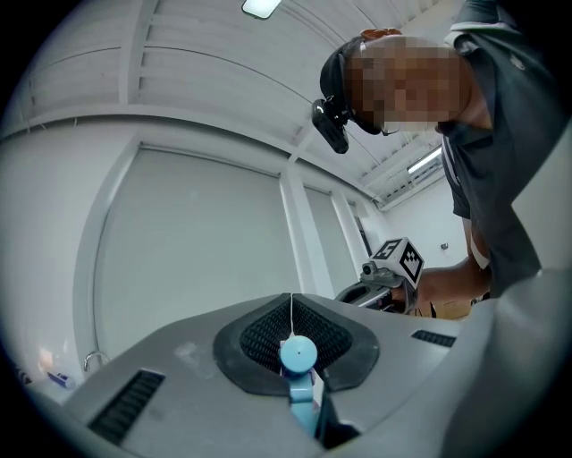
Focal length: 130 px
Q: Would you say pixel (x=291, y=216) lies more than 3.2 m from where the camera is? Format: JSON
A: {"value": false}
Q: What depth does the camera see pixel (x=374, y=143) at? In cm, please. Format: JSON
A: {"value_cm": 160.7}
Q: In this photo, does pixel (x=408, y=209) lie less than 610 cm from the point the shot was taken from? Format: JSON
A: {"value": true}
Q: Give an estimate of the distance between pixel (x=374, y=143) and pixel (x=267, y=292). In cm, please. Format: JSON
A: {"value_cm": 233.0}
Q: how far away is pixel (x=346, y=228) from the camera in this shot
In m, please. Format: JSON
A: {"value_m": 1.800}
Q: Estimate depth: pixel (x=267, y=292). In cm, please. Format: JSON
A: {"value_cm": 91.3}
